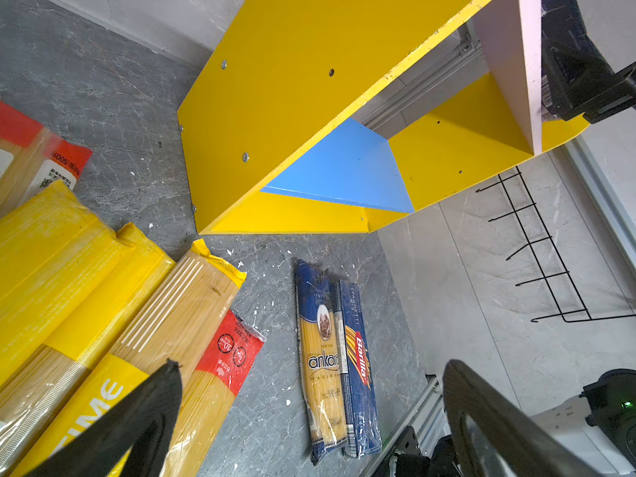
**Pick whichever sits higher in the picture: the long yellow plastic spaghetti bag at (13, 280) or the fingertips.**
The long yellow plastic spaghetti bag at (13, 280).

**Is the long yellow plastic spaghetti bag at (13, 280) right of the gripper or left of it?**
Left.

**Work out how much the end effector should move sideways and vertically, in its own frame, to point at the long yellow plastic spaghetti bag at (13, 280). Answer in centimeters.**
Left by 22.8 centimeters and down by 3.9 centimeters.

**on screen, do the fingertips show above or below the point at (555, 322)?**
Below.

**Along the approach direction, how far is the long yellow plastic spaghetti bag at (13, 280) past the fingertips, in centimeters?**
Approximately 10.6 centimeters.

